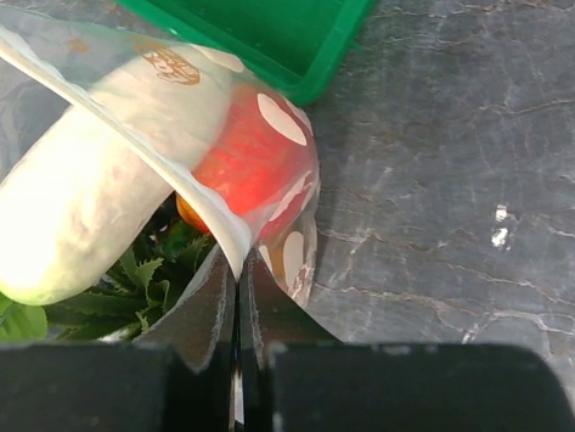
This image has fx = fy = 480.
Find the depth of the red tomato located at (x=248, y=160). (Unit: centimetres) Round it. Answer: ~15 centimetres.
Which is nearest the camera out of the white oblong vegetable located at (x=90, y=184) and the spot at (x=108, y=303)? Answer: The white oblong vegetable located at (x=90, y=184).
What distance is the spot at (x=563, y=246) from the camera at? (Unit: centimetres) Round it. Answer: ~30 centimetres.
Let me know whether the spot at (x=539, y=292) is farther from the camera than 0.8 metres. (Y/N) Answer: N.
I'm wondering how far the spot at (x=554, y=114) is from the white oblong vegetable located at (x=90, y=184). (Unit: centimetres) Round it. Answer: ~27 centimetres.
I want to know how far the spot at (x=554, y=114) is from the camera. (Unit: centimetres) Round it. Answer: ~29 centimetres.
